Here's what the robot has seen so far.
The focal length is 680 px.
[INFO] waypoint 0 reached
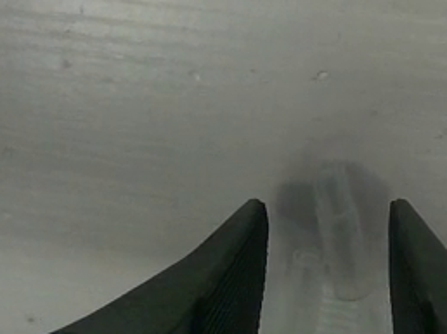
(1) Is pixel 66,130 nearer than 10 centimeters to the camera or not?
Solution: No
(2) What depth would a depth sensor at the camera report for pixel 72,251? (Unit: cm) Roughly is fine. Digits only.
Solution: 18
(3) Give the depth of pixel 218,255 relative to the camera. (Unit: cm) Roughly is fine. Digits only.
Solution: 12
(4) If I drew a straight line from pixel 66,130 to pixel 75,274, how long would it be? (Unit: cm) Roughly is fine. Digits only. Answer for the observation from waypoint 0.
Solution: 4
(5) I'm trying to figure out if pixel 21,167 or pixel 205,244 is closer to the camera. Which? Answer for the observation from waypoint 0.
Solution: pixel 205,244
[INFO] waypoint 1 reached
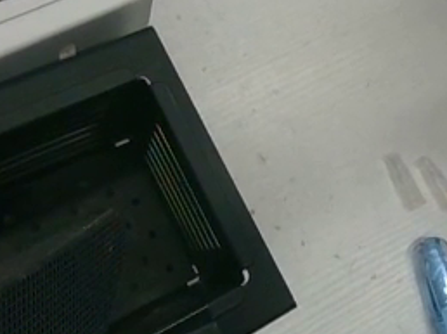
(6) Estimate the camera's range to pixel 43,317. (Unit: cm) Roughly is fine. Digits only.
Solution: 12
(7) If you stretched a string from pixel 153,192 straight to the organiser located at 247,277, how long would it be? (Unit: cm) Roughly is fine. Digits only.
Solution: 12
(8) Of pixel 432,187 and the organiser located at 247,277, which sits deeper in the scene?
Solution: pixel 432,187
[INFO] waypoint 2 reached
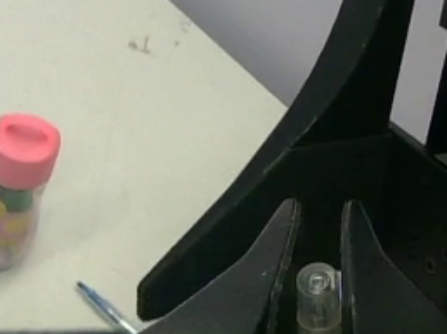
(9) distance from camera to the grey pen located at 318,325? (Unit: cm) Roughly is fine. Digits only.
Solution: 12
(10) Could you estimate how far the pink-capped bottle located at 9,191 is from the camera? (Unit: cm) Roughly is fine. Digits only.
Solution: 46
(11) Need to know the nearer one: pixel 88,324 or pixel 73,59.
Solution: pixel 88,324
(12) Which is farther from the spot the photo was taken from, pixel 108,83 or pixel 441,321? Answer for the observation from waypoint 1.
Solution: pixel 441,321
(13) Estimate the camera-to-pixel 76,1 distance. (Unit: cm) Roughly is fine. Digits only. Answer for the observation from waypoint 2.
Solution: 77
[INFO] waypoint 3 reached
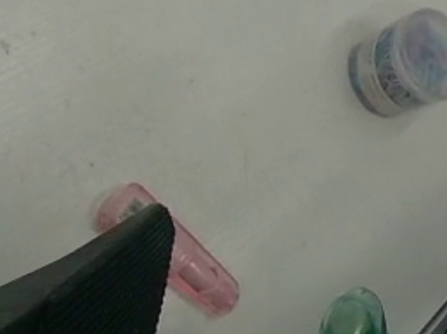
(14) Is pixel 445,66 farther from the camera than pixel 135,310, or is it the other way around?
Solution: pixel 445,66
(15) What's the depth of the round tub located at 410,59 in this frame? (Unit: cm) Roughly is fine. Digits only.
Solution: 40
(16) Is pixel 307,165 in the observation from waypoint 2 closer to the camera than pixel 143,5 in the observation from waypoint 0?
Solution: No
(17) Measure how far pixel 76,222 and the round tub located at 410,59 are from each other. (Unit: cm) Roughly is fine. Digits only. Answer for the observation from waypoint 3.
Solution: 21
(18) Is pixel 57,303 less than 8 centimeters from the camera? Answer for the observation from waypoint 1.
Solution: No
